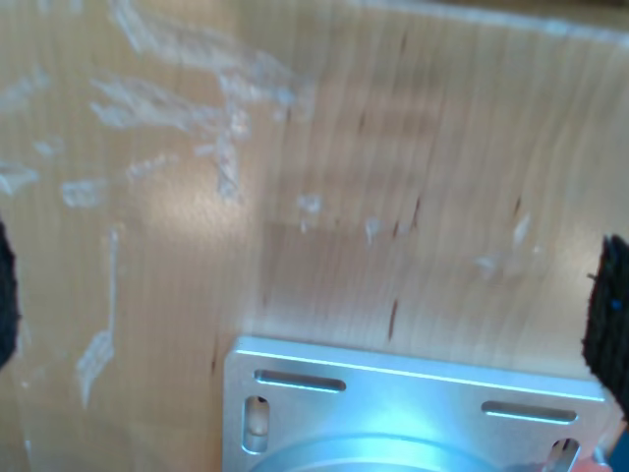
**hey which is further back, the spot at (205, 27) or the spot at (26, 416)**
the spot at (26, 416)

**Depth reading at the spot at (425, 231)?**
179 millimeters

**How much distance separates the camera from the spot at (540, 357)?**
197 millimeters

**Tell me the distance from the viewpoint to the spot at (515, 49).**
154 millimeters

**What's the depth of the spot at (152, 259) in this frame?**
192 millimeters

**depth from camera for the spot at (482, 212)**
175 millimeters

